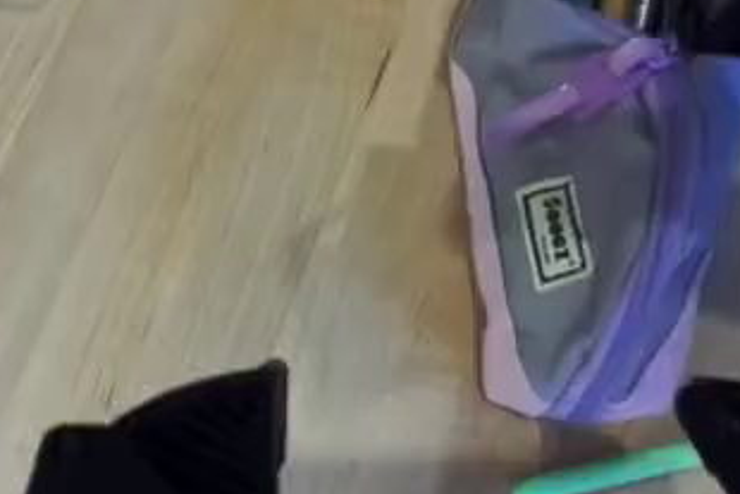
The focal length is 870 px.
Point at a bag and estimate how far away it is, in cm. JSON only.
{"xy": [600, 120], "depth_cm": 28.4}
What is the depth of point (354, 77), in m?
0.371
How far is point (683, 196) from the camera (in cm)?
25.9
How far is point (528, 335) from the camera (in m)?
0.303
